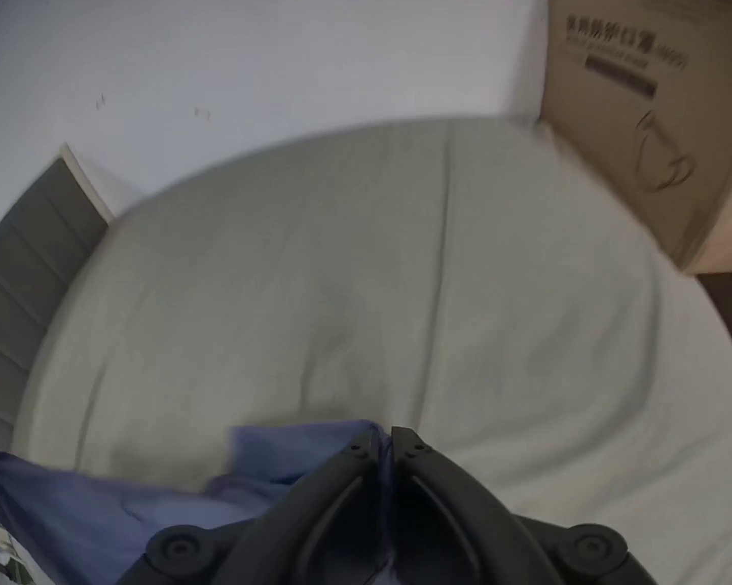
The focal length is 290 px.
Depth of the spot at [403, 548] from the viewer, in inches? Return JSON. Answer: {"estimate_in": 2.8}
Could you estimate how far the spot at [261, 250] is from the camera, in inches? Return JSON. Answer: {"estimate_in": 16.0}
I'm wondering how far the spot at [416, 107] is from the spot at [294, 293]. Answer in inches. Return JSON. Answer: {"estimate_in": 24.1}
